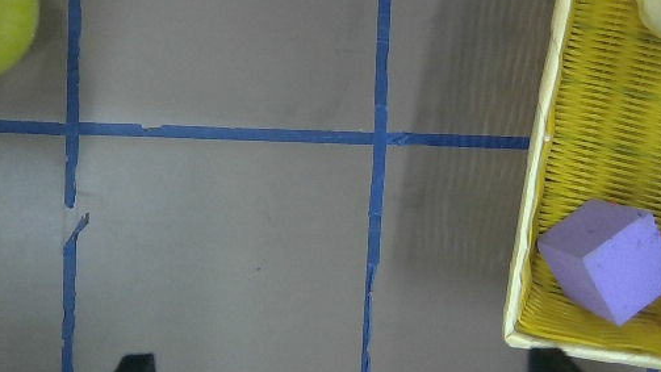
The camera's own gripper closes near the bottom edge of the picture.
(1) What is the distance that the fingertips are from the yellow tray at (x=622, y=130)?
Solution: 16.3 inches
